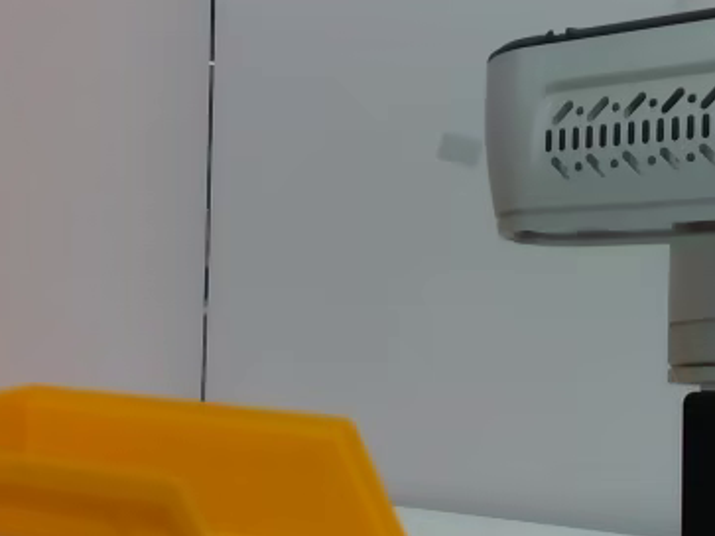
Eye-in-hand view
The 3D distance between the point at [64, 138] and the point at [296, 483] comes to 320 millimeters.
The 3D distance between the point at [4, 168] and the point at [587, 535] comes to 442 millimeters.
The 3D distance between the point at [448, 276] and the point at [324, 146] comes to 134 millimeters.
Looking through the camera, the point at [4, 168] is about 715 millimeters away.
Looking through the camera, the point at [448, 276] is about 865 millimeters away.
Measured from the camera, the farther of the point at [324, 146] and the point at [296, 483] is the point at [324, 146].
